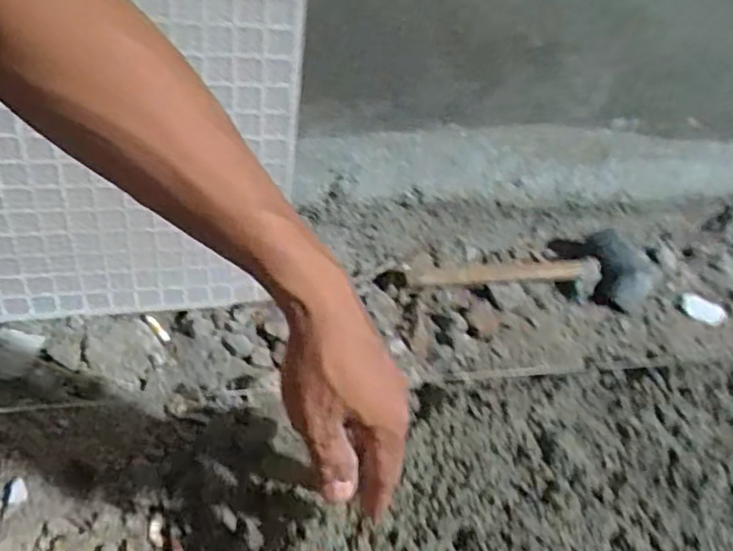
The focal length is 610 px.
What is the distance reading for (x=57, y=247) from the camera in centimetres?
56.7

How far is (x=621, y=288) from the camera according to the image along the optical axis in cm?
71.2

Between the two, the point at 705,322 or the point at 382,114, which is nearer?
the point at 382,114

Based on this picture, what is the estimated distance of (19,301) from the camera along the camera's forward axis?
1.931 ft

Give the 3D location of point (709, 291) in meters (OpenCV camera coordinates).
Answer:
(0.430, 0.020, 0.767)

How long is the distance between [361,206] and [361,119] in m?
0.104

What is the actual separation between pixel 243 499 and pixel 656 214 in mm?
638

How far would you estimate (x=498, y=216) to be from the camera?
749 millimetres

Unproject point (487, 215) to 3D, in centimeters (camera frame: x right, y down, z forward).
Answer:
(14.7, -7.2, 74.1)

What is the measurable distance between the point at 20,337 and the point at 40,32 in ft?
1.356

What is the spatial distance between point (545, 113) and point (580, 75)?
0.049 meters

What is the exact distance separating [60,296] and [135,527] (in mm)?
240

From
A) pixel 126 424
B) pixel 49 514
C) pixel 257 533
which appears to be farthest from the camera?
pixel 126 424

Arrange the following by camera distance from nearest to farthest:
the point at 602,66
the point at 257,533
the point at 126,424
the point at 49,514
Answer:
the point at 257,533 → the point at 49,514 → the point at 126,424 → the point at 602,66

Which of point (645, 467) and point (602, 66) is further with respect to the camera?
point (602, 66)

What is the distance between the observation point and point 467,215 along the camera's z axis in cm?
73.2

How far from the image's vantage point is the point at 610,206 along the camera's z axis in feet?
2.540

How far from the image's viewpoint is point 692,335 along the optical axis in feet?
2.328

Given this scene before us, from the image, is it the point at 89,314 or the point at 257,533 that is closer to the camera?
the point at 257,533

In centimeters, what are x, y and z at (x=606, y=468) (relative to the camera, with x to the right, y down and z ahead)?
(20.0, 16.1, 51.0)

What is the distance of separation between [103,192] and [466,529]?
0.411 metres

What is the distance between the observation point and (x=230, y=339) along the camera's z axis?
0.625 meters

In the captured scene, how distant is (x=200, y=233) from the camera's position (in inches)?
12.83
